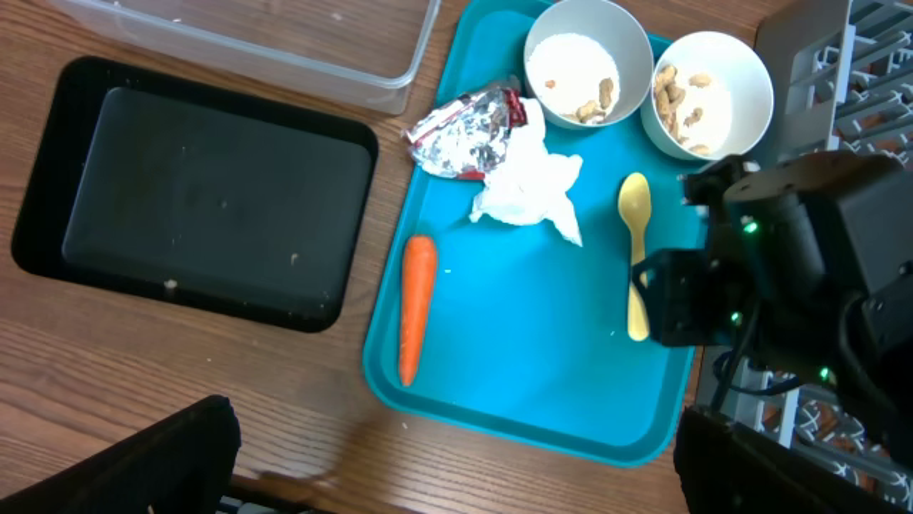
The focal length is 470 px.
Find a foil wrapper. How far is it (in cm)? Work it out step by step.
Pixel: (458, 140)
Endpoints: (421, 164), (523, 109)
Size in pixels = √((523 − 421)² + (164 − 109)²) = 116 px
Real size ≈ 10.2 cm
Distance from the camera = focal length × real size / size in pixels = 470 × 10.2 / 116 = 41.3 cm
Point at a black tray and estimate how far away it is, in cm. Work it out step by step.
Pixel: (201, 180)
Endpoints: (36, 158), (355, 237)
Size in pixels = √((355 − 36)² + (237 − 158)²) = 329 px
Real size ≈ 27.2 cm
Distance from the camera = focal length × real size / size in pixels = 470 × 27.2 / 329 = 38.9 cm
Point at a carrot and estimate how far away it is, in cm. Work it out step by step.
Pixel: (420, 257)
Endpoints: (416, 375), (421, 236)
Size in pixels = √((421 − 416)² + (375 − 236)²) = 139 px
Real size ≈ 12.6 cm
Distance from the camera = focal length × real size / size in pixels = 470 × 12.6 / 139 = 42.6 cm
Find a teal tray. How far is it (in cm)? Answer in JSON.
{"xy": [537, 376], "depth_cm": 43.9}
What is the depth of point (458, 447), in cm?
43.3
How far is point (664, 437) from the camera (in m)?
0.435
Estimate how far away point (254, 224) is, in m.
0.423
